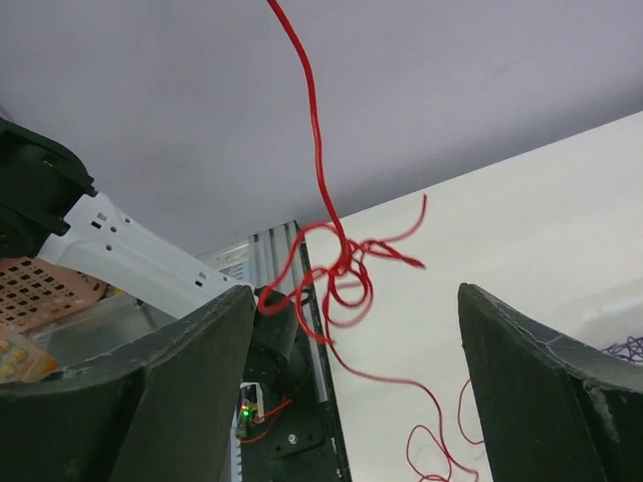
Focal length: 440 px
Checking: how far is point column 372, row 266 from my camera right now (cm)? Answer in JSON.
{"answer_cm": 66}
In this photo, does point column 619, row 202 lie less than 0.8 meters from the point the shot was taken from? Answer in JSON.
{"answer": true}
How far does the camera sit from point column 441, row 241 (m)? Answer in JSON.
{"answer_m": 0.65}
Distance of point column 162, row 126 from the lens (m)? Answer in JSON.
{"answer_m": 0.66}
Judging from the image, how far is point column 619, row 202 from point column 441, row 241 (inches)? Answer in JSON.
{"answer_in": 10}
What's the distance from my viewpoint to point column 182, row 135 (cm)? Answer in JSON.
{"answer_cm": 67}
